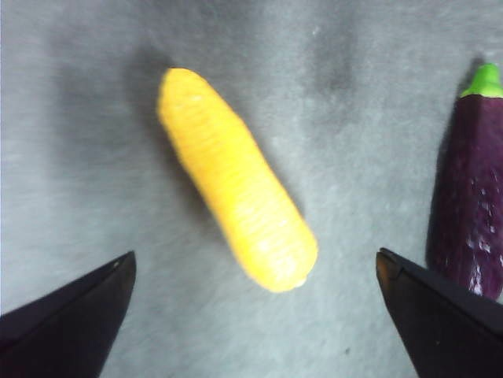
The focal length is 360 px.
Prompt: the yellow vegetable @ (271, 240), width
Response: Maybe 4.1 cm.

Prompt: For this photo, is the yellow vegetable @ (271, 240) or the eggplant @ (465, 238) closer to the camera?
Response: The yellow vegetable, by the look of it.

